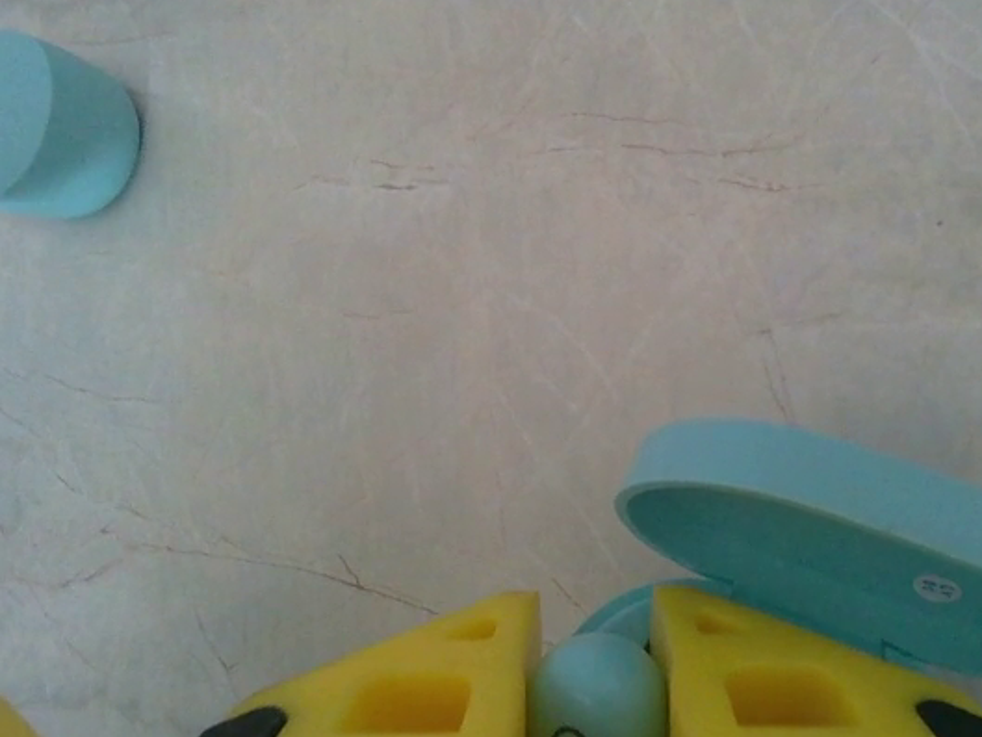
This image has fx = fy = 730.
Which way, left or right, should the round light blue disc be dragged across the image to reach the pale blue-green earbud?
right
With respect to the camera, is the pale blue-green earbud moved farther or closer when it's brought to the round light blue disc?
farther
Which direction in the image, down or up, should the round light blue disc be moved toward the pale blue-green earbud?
down
